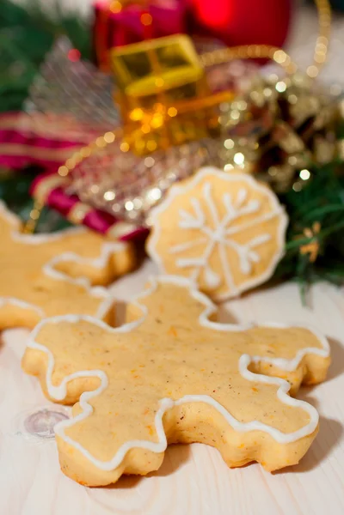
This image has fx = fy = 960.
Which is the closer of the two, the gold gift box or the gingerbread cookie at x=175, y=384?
The gingerbread cookie.

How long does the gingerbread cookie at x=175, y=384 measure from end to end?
9.0 cm.

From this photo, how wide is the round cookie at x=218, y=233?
4.8 cm.

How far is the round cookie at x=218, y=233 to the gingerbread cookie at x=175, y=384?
7.2 cm.

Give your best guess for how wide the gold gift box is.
3.7 cm.

